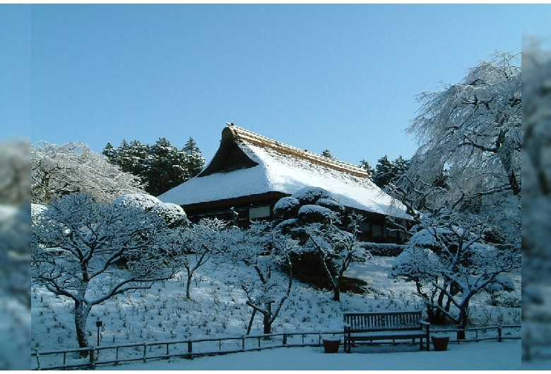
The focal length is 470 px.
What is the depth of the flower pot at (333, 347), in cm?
903.1
